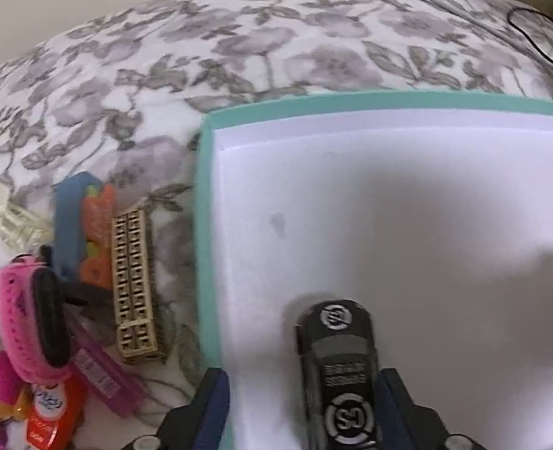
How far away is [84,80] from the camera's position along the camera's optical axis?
0.29 metres

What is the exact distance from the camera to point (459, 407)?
133 millimetres

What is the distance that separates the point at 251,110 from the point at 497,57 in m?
0.25

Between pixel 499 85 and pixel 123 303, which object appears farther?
pixel 499 85

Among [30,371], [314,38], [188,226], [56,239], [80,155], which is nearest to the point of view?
[30,371]

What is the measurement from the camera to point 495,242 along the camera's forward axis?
172 mm

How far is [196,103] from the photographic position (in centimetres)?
23.7

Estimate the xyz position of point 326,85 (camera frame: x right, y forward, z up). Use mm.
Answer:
(34, 241, 101)

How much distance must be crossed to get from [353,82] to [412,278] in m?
0.15

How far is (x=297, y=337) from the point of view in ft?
0.48

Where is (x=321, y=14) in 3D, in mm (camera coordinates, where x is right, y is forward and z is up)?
(39, 301, 206)

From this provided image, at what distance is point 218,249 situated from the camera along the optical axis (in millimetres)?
179

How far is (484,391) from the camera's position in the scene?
0.443 feet

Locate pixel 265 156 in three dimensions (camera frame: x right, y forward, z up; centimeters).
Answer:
(-0.7, 21.0, 4.1)

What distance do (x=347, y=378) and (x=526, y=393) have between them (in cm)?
10.2

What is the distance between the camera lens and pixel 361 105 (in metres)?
0.20

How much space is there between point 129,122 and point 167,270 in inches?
5.02

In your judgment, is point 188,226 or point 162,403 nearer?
point 162,403

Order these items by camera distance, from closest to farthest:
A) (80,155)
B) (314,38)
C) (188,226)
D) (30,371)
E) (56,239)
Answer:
1. (30,371)
2. (56,239)
3. (188,226)
4. (80,155)
5. (314,38)

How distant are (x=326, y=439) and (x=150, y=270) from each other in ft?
0.39

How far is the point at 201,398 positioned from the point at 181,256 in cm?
10.3

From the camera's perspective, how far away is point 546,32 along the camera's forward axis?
1.021 feet

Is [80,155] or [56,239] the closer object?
[56,239]
